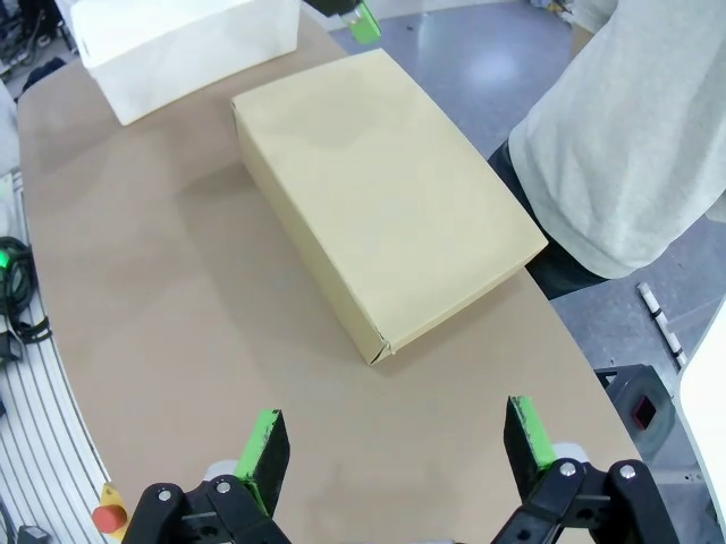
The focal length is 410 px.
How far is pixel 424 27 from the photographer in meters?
2.16

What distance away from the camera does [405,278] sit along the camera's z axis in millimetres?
380

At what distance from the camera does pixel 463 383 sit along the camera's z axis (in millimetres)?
472

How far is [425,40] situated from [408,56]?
0.731 ft

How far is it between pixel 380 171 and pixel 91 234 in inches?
15.99

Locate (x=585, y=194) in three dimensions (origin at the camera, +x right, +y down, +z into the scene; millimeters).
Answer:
(346, -138, 560)

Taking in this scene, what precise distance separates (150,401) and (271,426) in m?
0.39

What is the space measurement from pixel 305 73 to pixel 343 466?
1.530 feet

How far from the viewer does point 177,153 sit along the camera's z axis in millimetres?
541

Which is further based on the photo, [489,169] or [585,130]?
[585,130]

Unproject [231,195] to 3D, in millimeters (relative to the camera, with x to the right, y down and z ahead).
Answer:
(-175, -118, 525)

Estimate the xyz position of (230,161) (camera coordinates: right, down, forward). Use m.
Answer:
(-0.185, -0.173, 0.545)

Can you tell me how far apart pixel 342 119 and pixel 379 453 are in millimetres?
379

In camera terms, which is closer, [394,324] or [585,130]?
[394,324]

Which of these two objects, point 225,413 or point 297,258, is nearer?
point 225,413

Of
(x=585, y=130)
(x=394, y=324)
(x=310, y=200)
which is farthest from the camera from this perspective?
(x=585, y=130)

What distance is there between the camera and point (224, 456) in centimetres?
41.5

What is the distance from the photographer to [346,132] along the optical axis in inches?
16.99

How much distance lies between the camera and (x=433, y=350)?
1.582 feet

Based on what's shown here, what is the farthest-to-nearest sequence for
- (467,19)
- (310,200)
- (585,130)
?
(467,19)
(585,130)
(310,200)

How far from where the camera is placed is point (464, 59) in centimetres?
209.0

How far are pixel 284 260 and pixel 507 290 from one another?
0.957 feet

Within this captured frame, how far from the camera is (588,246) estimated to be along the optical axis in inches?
24.31
